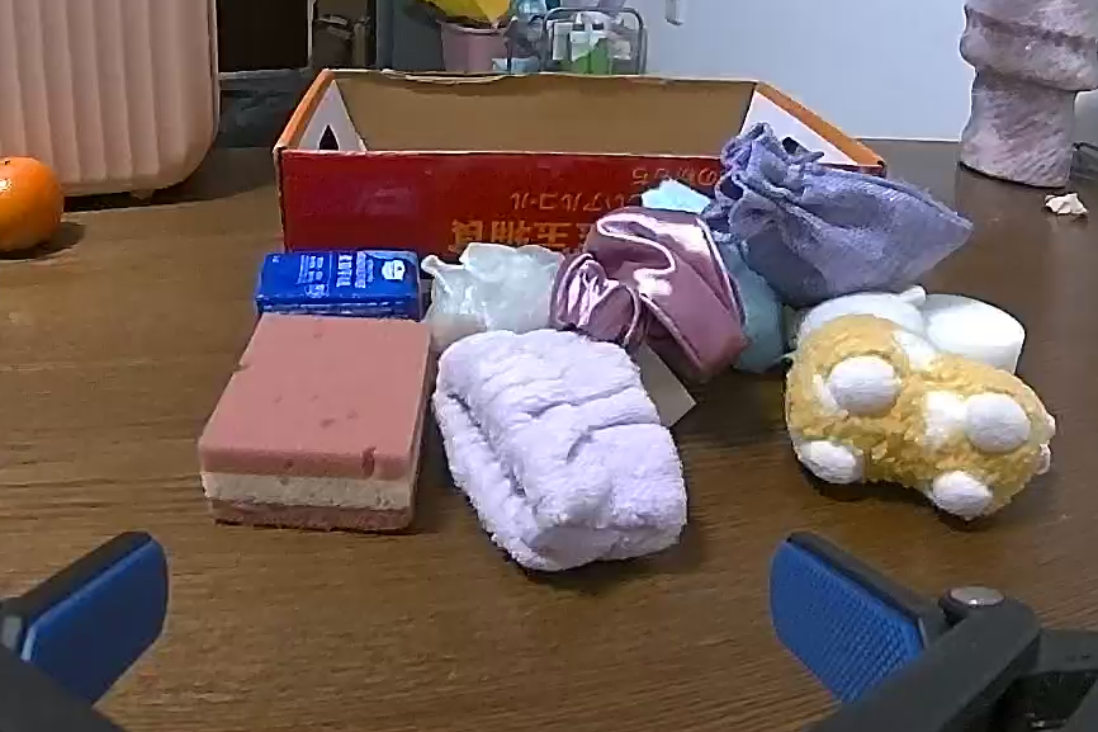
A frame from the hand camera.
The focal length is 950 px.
**Trimming the image from the bottom edge upward, which of the yellow plush toy or the lavender drawstring pouch stays visible longer?**
the lavender drawstring pouch

**Taking the top-left corner as the origin, which would have the minimum y pixel coordinate, the lavender drawstring pouch or the yellow plush toy?**
the lavender drawstring pouch

**After the wrist spins the camera 180 degrees about its viewing axis, where does the lavender drawstring pouch appear, left or right?**
left

**To guard the purple satin scrunchie against a sideways collision with the pink layered sponge, on which side of the purple satin scrunchie should a bumper go, left or right?**
left

**When shrinking the frame from the right edge only, which survives the crop longest, the purple satin scrunchie or the lavender drawstring pouch?**
the purple satin scrunchie

